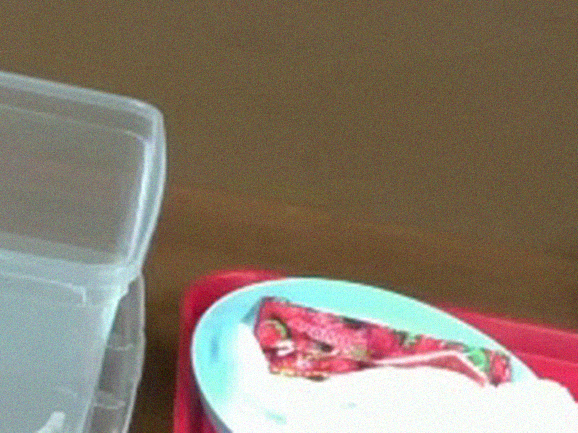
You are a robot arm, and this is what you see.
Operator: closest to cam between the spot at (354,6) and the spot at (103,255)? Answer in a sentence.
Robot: The spot at (103,255) is in front.
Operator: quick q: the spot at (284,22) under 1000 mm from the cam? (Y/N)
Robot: Y
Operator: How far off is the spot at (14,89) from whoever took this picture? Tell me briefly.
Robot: Approximately 426 mm.
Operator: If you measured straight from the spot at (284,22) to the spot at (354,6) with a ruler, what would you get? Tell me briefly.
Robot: Around 46 mm.
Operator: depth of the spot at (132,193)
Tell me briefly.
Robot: Maybe 408 mm.
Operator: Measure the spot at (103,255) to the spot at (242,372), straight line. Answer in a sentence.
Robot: That's roughly 114 mm.
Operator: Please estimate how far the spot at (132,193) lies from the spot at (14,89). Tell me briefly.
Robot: 83 mm
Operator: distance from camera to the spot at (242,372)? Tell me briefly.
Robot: 413 mm.
